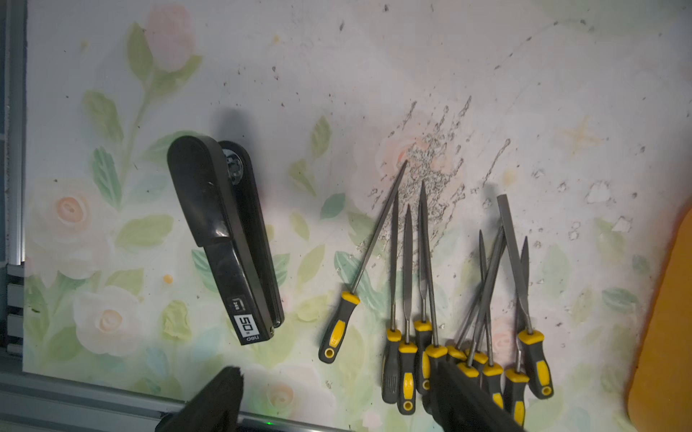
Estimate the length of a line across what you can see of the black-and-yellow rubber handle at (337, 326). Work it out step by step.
True size ~ 6.0 cm
Edge pixels: (323, 361), (352, 294)
Size in pixels = sqrt((352 - 323)**2 + (361 - 294)**2) = 73 px
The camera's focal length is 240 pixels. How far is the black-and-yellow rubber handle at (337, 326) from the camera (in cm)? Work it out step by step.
Distance from the camera = focal length * true size / size in pixels = 240 * 6.0 / 73 = 19.7 cm
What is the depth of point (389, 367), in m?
0.216
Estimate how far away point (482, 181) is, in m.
0.204
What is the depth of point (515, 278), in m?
0.202
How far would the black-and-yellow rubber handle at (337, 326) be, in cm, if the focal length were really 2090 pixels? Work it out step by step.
Distance from the camera = focal length * true size / size in pixels = 2090 * 6.0 / 73 = 171.8 cm
